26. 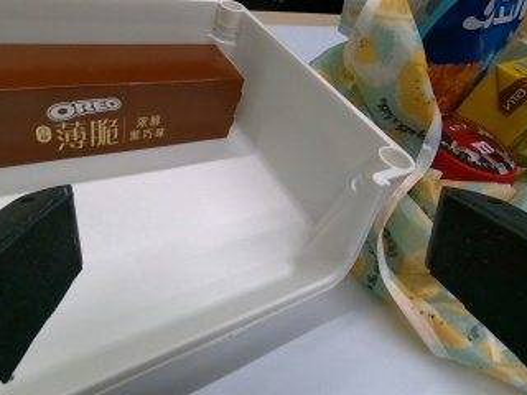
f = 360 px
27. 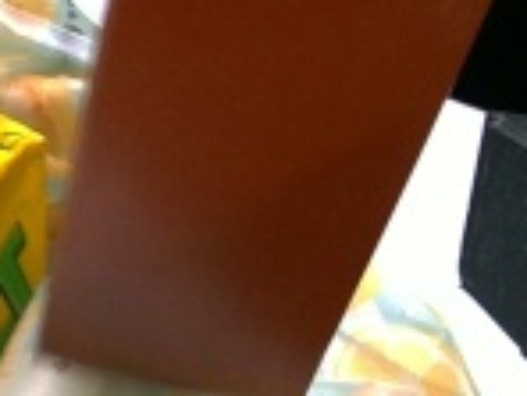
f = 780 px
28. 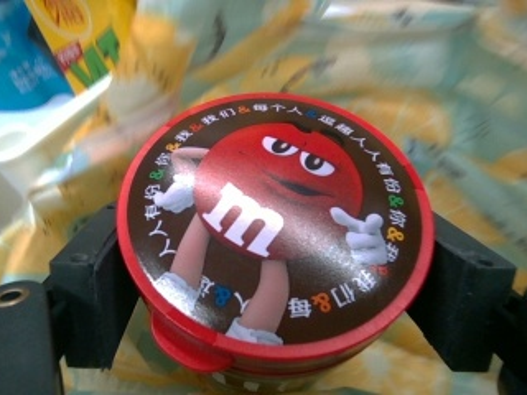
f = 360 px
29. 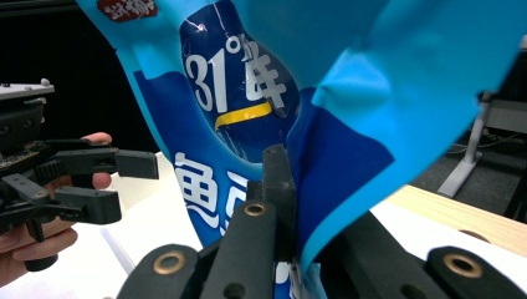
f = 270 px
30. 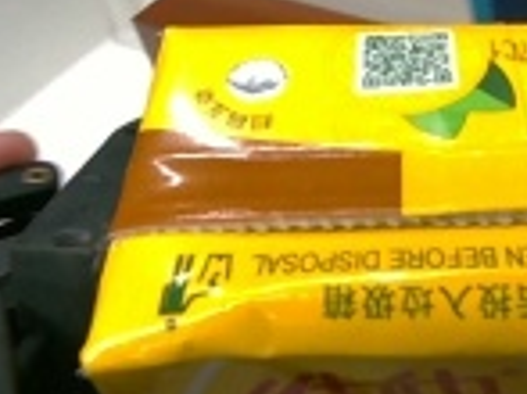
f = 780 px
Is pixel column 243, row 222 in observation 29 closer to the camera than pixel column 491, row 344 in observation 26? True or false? true
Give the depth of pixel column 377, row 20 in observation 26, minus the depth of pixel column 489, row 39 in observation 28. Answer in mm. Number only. 63
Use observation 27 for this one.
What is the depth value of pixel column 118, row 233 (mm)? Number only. 135
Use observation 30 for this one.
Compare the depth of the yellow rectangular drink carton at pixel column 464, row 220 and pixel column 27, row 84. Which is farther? pixel column 27, row 84
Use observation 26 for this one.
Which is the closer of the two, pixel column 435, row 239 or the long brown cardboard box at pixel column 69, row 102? pixel column 435, row 239
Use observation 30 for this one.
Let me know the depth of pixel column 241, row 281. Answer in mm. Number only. 68
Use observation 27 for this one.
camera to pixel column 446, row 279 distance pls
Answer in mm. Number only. 313
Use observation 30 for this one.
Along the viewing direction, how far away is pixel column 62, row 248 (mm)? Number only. 83
